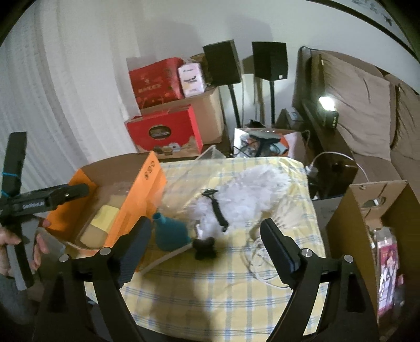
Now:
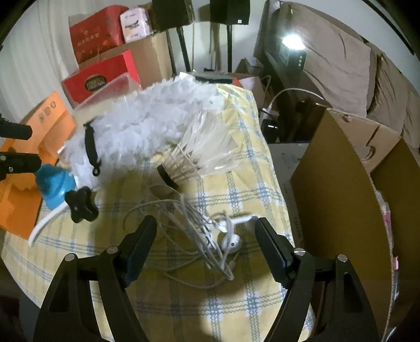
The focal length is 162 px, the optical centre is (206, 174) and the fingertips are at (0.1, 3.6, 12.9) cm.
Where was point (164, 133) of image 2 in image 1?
[262, 207]
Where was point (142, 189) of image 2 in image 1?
[246, 239]
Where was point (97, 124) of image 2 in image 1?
[218, 197]
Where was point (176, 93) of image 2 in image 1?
[266, 180]
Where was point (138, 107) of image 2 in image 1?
[246, 189]
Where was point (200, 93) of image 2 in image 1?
[279, 179]
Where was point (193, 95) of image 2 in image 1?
[276, 181]
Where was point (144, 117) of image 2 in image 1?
[251, 196]
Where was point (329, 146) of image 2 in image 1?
[349, 209]
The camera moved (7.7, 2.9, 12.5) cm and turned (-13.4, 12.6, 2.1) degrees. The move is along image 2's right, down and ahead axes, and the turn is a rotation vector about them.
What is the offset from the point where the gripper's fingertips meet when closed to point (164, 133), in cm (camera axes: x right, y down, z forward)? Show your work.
Match in image 1: (262, 207)
Lens distortion: too large to triangulate
Depth ≈ 14.4 cm
Right of the camera ≈ -3.9 cm
Down from the camera ≈ -3.8 cm
Offset = (right, down, depth) − fingertips = (-3.9, -3.8, 14.4) − (0.1, 3.6, 12.9) = (-4.0, -7.4, 1.5) cm
Between the fingers? no
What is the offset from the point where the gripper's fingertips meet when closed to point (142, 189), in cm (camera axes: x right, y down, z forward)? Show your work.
Match in image 1: (246, 239)
Lens distortion: too large to triangulate
Depth ≈ 15.3 cm
Right of the camera ≈ -6.4 cm
Down from the camera ≈ 1.5 cm
Offset = (right, down, depth) − fingertips = (-6.4, 1.5, 15.3) − (0.1, 3.6, 12.9) = (-6.5, -2.1, 2.4) cm
Between the fingers? no
